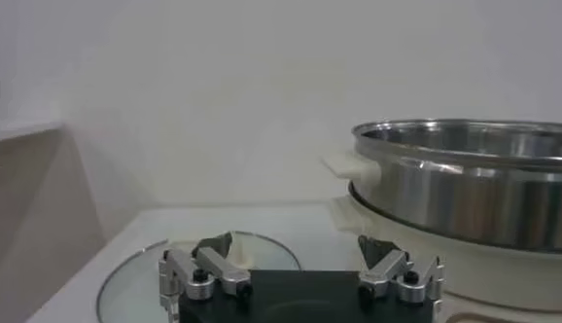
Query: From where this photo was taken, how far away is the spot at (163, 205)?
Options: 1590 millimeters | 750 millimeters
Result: 750 millimeters
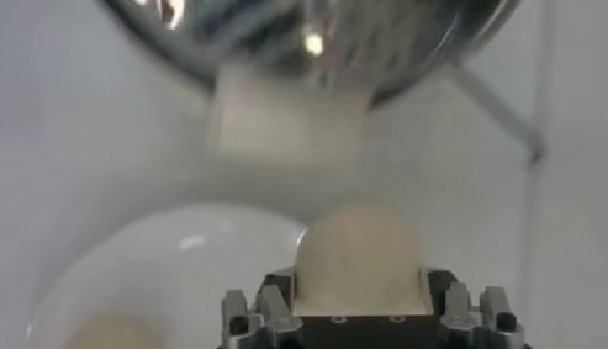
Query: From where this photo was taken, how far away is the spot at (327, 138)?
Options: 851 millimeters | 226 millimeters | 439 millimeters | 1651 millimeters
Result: 226 millimeters
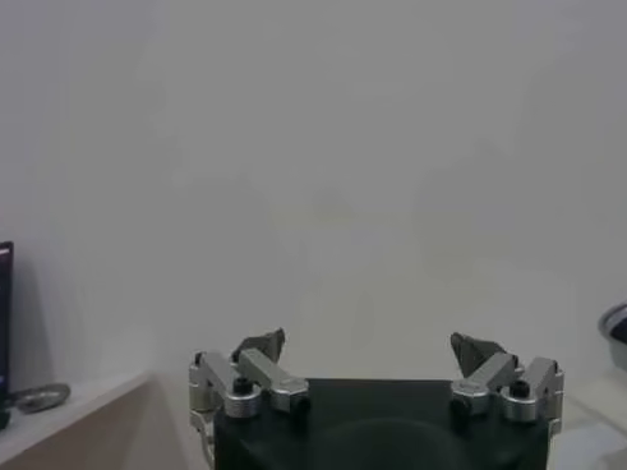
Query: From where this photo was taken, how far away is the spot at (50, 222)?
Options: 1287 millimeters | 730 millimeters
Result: 730 millimeters
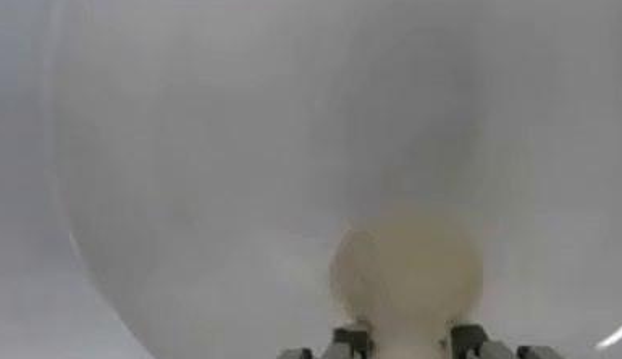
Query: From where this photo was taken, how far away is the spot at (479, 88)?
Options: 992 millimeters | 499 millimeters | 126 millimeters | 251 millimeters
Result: 251 millimeters
